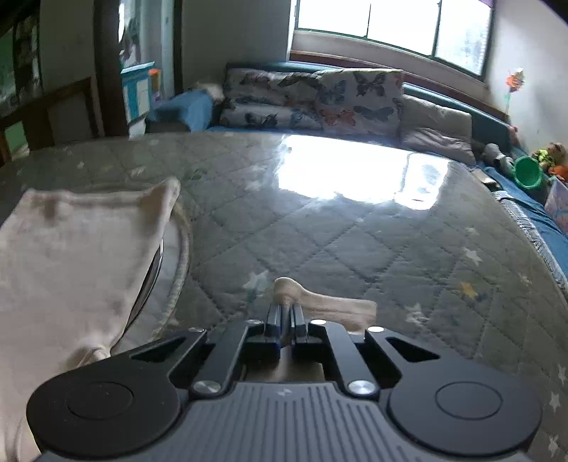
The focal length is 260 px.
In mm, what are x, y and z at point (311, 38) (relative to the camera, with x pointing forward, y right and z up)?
(1754, 228, 1790)

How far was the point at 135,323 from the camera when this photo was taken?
0.538 ft

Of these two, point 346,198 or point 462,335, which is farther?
point 346,198

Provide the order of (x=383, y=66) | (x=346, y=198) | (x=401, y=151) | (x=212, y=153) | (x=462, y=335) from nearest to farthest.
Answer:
(x=462, y=335), (x=346, y=198), (x=212, y=153), (x=401, y=151), (x=383, y=66)

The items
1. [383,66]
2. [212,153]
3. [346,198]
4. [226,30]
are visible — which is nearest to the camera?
[346,198]

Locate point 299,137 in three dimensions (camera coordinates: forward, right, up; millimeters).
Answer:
(430, 26, 188)

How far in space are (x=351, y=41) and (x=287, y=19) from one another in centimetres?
77.3

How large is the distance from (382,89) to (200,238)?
163.1 cm

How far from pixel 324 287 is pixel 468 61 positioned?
9.902ft

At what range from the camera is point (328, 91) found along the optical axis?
4.541 ft

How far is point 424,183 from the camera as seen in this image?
351 mm

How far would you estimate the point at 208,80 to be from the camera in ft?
5.041

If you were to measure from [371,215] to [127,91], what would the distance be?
10.001 ft

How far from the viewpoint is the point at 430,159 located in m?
0.433

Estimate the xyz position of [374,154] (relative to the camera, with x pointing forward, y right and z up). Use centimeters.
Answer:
(40.9, 15.1, 15.5)

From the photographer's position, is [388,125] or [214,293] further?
[388,125]

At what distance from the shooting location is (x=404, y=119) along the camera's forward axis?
4.730 ft

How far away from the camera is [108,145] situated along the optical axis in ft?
1.310

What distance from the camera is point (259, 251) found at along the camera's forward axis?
0.225m

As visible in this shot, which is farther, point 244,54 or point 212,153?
point 244,54

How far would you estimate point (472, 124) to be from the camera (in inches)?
56.20

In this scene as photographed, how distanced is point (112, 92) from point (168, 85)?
6.513 ft

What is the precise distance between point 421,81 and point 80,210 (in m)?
2.298
